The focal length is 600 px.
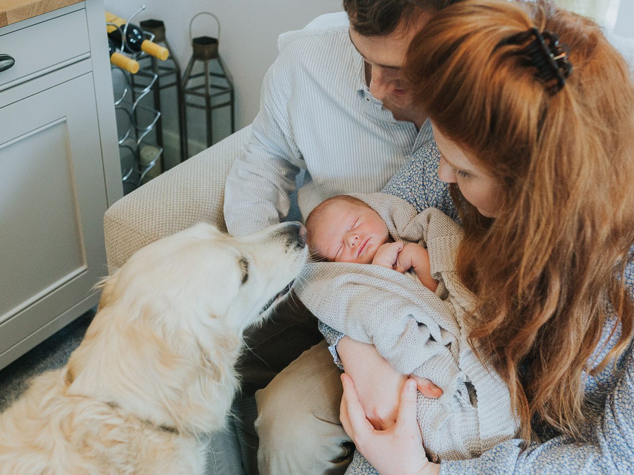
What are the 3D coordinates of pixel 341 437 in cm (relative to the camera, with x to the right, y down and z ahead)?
(4, 36, 109)

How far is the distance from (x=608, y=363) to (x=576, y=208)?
0.95 feet

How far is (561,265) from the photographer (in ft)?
2.70

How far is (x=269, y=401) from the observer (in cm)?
113

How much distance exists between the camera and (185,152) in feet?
8.22

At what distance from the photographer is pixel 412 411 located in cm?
95

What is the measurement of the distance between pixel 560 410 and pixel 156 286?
65cm

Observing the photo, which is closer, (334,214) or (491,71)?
(491,71)

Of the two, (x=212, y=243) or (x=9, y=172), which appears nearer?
(x=212, y=243)

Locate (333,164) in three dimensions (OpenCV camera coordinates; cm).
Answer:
(4, -16, 136)

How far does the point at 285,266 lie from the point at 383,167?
0.40 meters

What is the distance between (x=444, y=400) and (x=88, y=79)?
1.24 metres

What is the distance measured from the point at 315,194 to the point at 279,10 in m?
0.93

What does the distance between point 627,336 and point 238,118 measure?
1.83 meters

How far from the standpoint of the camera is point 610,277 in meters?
0.85

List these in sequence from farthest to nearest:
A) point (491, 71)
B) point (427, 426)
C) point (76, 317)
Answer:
point (76, 317) → point (427, 426) → point (491, 71)

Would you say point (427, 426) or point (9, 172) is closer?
point (427, 426)

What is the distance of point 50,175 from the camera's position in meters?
1.62

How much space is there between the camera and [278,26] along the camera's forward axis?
2.12 meters

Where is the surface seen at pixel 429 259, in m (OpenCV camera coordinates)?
(0.21, 0.04, 1.13)

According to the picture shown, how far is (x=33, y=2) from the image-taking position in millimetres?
1356

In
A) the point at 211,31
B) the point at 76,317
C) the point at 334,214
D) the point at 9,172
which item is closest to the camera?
the point at 334,214

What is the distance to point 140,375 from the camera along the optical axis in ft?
2.87
